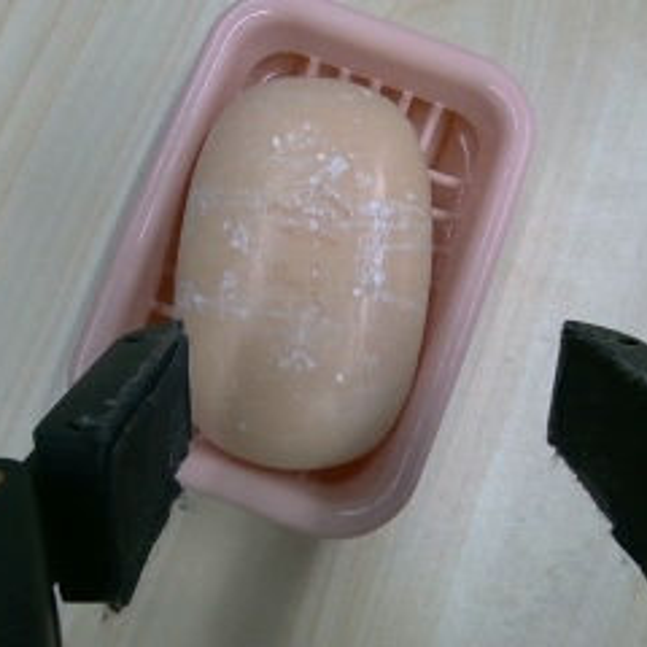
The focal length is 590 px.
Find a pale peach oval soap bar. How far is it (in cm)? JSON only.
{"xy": [305, 225], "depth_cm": 12.7}
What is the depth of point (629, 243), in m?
0.173
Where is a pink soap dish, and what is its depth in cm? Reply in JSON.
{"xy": [276, 39], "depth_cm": 15.3}
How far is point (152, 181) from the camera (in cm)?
14.3
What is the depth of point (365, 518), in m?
0.132
